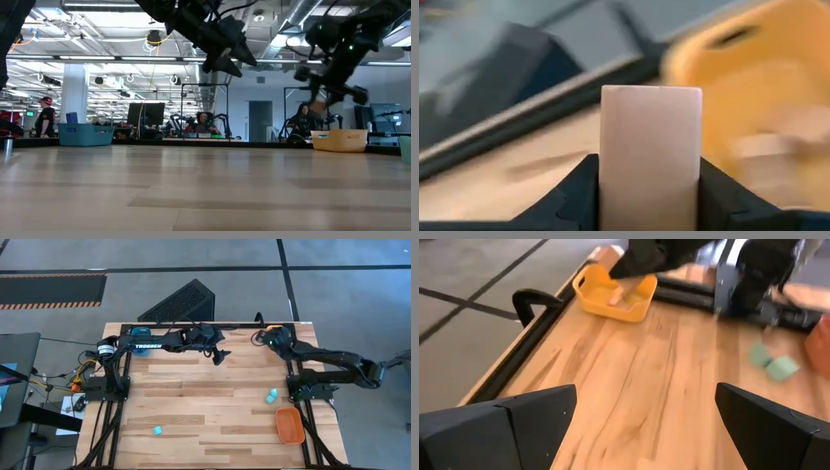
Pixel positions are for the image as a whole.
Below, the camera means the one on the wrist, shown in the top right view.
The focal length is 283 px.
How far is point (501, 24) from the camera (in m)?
2.30
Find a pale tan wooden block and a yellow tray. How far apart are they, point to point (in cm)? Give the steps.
Pale tan wooden block: at (651, 152), depth ≈ 8.2 cm
Yellow tray: at (776, 64), depth ≈ 20.2 cm
Difference across the image ≈ 12.1 cm
Depth difference = 20.2 - 8.2 = 12.0 cm
Straight-line distance = sqrt(difference across the image^2 + depth difference^2) = sqrt(12.1^2 + 12.0^2) = 17.0 cm
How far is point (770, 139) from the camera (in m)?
0.18
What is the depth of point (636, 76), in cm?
26.7
